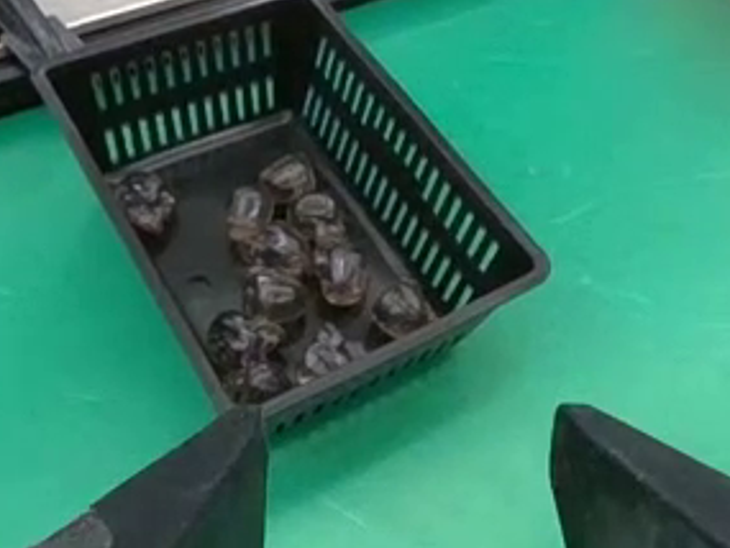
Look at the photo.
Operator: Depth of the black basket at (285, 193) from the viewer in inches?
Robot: 12.8
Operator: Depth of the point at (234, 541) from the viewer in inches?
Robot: 3.3
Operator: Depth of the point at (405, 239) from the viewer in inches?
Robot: 12.2
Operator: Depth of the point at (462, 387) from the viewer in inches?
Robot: 11.6
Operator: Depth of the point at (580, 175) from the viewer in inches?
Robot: 14.5
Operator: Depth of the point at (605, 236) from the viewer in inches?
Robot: 13.7
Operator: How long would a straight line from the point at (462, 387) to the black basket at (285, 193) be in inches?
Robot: 4.0
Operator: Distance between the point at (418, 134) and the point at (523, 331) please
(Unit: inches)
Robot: 3.3
